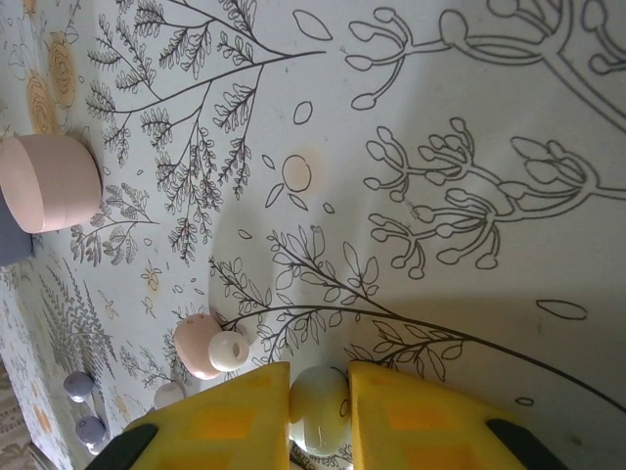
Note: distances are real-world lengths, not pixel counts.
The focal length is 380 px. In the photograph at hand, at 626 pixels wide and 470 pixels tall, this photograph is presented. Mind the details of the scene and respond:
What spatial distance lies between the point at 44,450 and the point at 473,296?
2.118 ft

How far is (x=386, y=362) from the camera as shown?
0.087 m

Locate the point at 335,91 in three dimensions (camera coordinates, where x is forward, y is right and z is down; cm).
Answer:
(7.8, 0.4, -2.9)

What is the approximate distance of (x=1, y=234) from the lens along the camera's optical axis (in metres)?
0.244

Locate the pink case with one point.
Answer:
(44, 183)

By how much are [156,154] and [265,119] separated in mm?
55

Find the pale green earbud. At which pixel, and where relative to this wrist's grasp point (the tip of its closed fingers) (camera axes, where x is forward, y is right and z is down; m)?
[319, 409], offset (-0.004, 0.000, 0.005)

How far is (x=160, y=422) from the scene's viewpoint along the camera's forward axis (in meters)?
0.064

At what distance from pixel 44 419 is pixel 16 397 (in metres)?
0.173

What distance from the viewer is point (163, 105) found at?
11.9cm

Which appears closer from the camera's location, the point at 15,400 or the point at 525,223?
the point at 525,223

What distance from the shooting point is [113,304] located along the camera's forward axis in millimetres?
192

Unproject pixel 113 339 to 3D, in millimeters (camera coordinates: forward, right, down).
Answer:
(206, -110, 57)

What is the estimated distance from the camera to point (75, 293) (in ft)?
0.755

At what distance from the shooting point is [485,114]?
2.39 inches

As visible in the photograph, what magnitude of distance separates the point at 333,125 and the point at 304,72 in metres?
0.013

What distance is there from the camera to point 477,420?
6.3cm

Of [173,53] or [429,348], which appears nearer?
[429,348]

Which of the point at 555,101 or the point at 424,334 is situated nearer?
the point at 555,101
